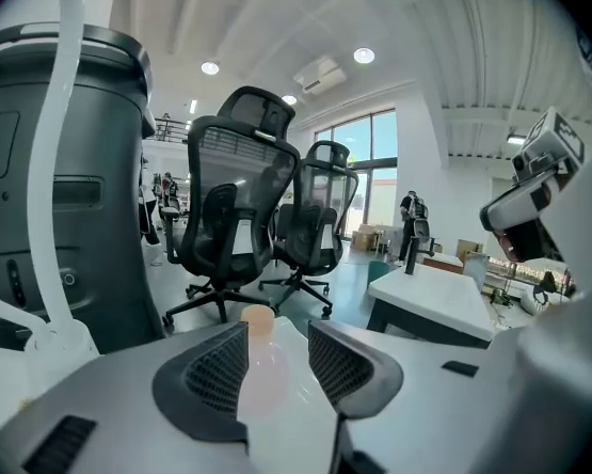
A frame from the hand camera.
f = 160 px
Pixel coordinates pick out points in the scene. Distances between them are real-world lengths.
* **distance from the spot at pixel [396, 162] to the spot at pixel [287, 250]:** 4.72 metres
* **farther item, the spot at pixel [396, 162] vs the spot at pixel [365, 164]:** the spot at pixel [365, 164]
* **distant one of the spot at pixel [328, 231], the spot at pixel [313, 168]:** the spot at pixel [328, 231]
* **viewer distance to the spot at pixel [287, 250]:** 0.96 metres
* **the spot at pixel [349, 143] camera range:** 5.04 metres
